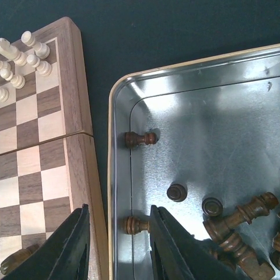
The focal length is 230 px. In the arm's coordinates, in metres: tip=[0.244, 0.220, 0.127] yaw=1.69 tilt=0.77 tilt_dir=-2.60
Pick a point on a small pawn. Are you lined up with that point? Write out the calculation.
Small pawn: at (134, 224)
Where the gripper would land if it went straight down: (167, 207)
Error right in the picture: about -0.026 m
Error up in the picture: about -0.014 m
Picture right, in the arm's axes = (cos(yaw), sin(yaw)) = (cos(1.69), sin(1.69)) = (-0.119, 0.993)
Picture up, in the arm's axes = (-sin(yaw), cos(yaw)) = (-0.993, -0.119)
Move = error right * picture right + error up * picture up = -0.026 * (-0.119, 0.993) + (-0.014) * (-0.993, -0.119) = (0.017, -0.024) m
Goal = tip + move = (0.244, 0.220) + (0.017, -0.024) = (0.261, 0.196) m
Distance to move = sqrt(0.017^2 + (-0.024)^2) = 0.029 m
Lined up (within 0.02 m)? 0.029 >= 0.02, so no
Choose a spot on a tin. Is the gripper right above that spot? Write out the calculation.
Tin: at (209, 81)
Where the gripper would land if it went straight down: (167, 207)
Error right in the picture: about 0.043 m
Error up in the picture: about 0.105 m
Picture right, in the arm's axes = (cos(yaw), sin(yaw)) = (cos(1.69), sin(1.69)) = (-0.119, 0.993)
Picture up, in the arm's axes = (-sin(yaw), cos(yaw)) = (-0.993, -0.119)
Move = error right * picture right + error up * picture up = 0.043 * (-0.119, 0.993) + 0.105 * (-0.993, -0.119) = (-0.109, 0.030) m
Goal = tip + move = (0.244, 0.220) + (-0.109, 0.030) = (0.135, 0.250) m
Distance to move = sqrt((-0.109)^2 + 0.030^2) = 0.113 m
Lined up (within 0.02 m)? 0.113 >= 0.02, so no
